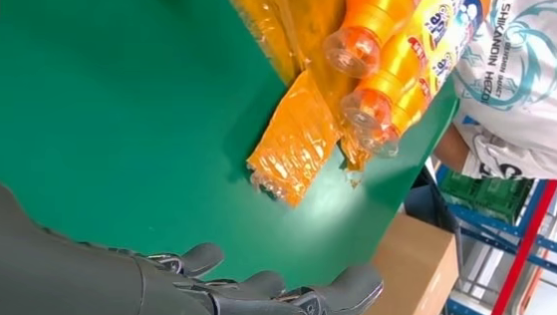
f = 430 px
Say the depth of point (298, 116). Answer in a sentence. Point (298, 116) appears at a camera distance of 47.3 cm.
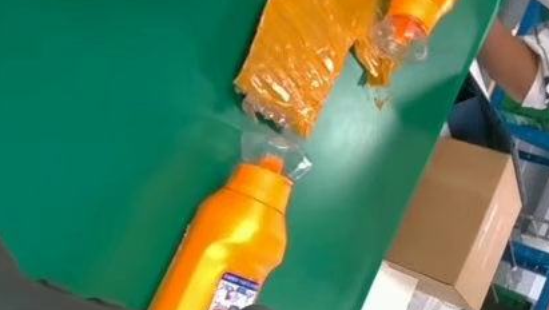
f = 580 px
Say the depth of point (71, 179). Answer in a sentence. Point (71, 179) appears at a camera distance of 38.3 cm.
